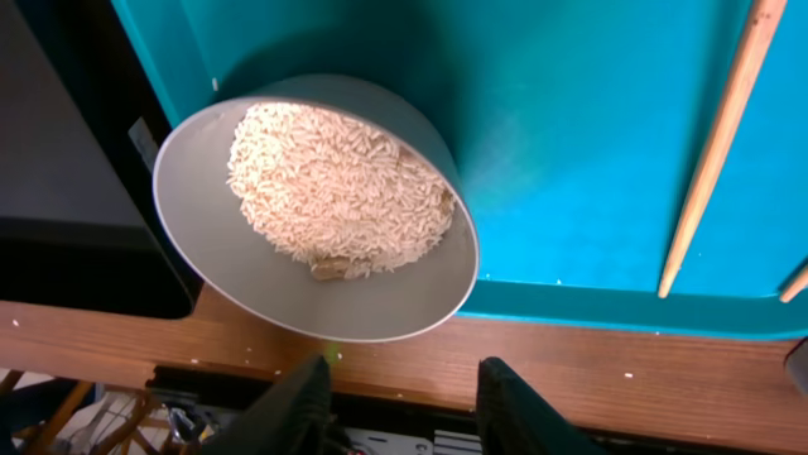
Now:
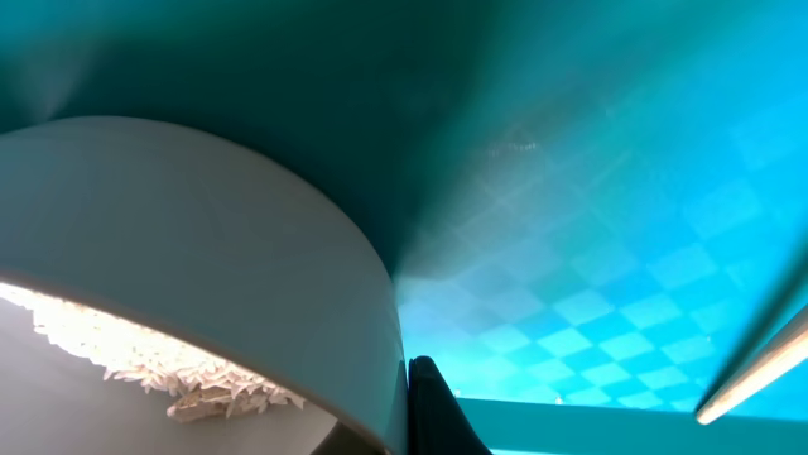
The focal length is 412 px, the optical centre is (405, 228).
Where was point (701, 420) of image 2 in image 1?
[660, 295]
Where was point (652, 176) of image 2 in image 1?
[592, 107]
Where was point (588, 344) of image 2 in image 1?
[573, 229]
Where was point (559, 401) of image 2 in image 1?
[560, 282]
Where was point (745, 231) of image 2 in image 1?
[651, 140]
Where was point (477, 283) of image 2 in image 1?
[500, 182]
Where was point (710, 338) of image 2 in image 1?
[650, 221]
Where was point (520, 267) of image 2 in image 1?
[525, 169]
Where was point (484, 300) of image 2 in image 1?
[504, 195]
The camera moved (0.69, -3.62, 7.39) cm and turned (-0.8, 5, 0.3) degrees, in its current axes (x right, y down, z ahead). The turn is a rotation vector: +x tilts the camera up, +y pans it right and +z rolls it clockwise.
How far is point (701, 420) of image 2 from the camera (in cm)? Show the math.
In image 1: (660, 295)
Lens distortion: small
Without the rotation = (660, 295) rotated by (0.8, -5, -0.3) degrees = (613, 285)
Disparity in y = 285 − 420 = -135 px
Pixels from centre = 285 − 228 = 57 px
Depth = (focal length × move down − pixels from centre × move ahead) ÷ disparity = (412 × (-3.62) − 57 × 7.39) ÷ (-135) = (-1491.44 − 421.23) ÷ (-135) = -1912.67 ÷ (-135) = 14.2 cm
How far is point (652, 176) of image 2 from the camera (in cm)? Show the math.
In image 1: (592, 107)
Lens distortion: small
Without the rotation = (592, 107) rotated by (0.8, -5, -0.3) degrees = (550, 104)
Disparity in x = 550 − 652 = -102 px
Pixels from centre = 550 − 405 = 145 px
Depth = (focal length × move right − pixels from centre × move ahead) ÷ disparity = (412 × 0.69 − 145 × 7.39) ÷ (-102) = (284.28 − 1071.55) ÷ (-102) = -787.27 ÷ (-102) = 7.7 cm
